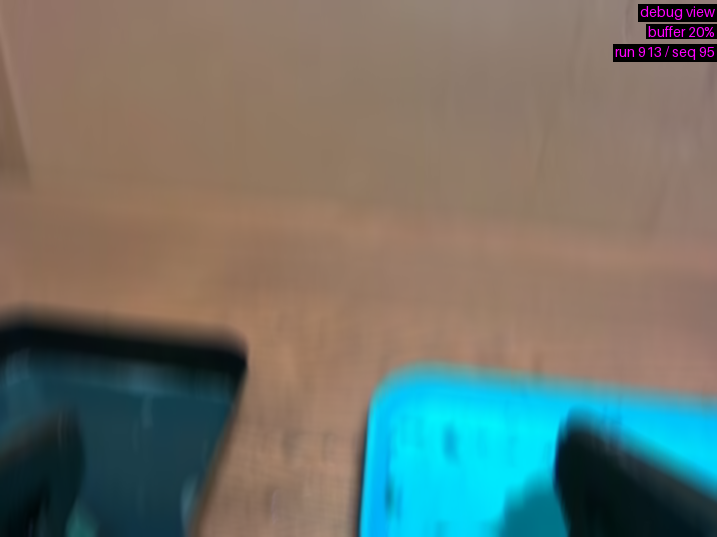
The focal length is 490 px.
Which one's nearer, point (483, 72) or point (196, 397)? Point (196, 397).
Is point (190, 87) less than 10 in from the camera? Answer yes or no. No.
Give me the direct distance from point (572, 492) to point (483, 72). 20.3 in.
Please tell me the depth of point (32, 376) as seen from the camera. 12.3 in.
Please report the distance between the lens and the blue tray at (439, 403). 13.1 in.
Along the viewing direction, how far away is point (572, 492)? 3.7 in.
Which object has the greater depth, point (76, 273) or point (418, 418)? Point (76, 273).
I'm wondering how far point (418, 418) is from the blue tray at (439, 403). 0.8 in.
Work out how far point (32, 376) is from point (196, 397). 4.6 in.
